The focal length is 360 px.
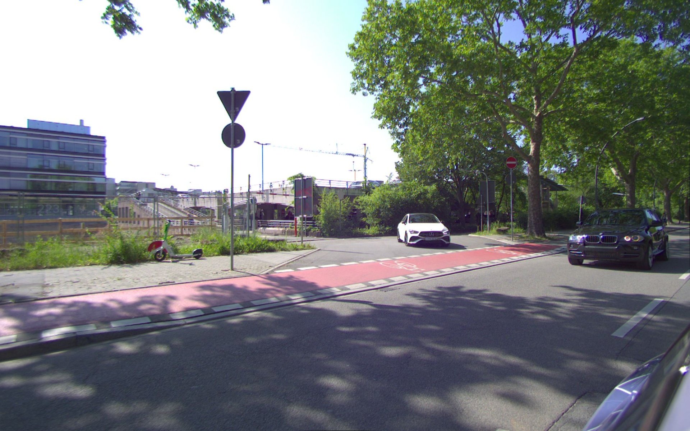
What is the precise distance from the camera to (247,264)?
9463 mm

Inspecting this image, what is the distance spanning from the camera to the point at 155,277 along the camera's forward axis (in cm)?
746

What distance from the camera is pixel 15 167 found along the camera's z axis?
67.6m

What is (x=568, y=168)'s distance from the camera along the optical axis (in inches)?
1819

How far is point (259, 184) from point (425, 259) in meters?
24.5

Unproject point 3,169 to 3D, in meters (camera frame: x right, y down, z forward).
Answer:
(-62.91, -7.51, 66.56)

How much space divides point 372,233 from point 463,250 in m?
11.9

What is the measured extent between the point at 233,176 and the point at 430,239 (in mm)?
8994

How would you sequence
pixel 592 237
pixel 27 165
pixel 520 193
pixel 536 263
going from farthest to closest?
pixel 27 165 → pixel 520 193 → pixel 536 263 → pixel 592 237

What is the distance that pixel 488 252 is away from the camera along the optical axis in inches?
530

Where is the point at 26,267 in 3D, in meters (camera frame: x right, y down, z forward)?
(-7.43, 1.28, 8.44)

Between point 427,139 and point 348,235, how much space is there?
31.8 feet

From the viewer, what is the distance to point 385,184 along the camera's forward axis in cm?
2819

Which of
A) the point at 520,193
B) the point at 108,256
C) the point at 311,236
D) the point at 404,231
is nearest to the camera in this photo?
the point at 108,256

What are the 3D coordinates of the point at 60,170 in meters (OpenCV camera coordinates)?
(-56.28, -7.99, 71.71)

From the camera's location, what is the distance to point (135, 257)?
9953 millimetres

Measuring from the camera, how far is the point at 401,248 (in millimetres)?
13876

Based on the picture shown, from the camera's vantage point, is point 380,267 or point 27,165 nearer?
point 380,267

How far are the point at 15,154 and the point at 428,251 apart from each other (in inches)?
3361

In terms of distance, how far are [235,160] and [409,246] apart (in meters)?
8.46

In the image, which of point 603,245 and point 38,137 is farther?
point 38,137

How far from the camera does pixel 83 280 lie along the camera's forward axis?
7.12 m

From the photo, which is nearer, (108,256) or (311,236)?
(108,256)
